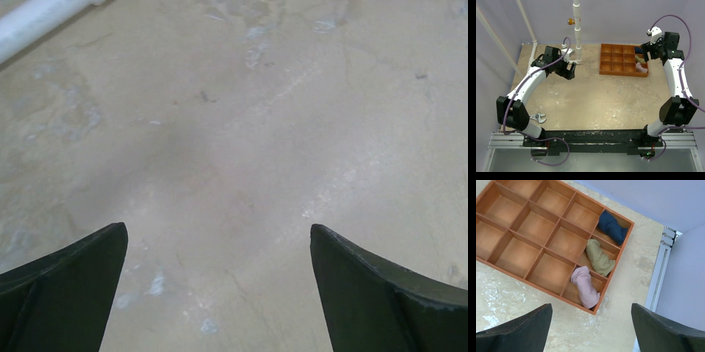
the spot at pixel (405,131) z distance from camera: 13.2 in
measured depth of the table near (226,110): 12.2 in
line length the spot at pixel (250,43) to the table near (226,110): 2.7 in
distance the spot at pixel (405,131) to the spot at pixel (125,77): 11.5 in
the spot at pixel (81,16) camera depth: 11.2 in
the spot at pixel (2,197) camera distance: 11.5 in
